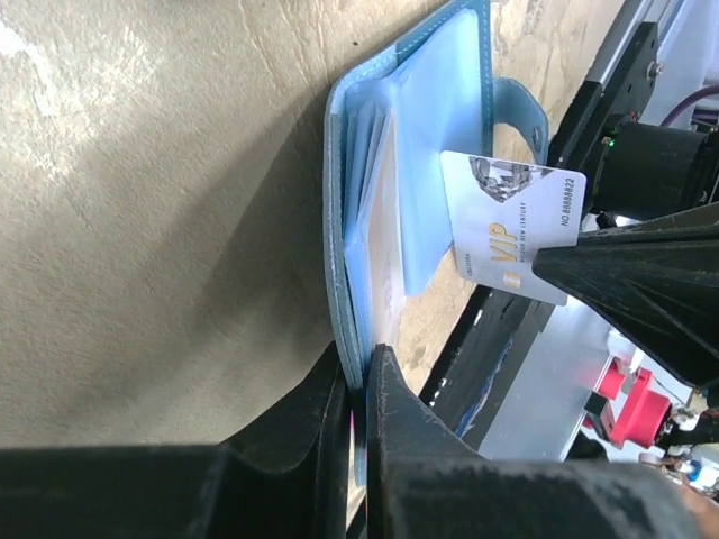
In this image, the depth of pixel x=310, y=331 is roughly 176mm.
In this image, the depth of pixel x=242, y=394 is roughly 160mm.
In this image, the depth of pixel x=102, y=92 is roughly 100mm.
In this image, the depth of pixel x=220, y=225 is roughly 132mm.
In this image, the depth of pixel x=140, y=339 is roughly 126mm.
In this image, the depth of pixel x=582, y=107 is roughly 305mm.
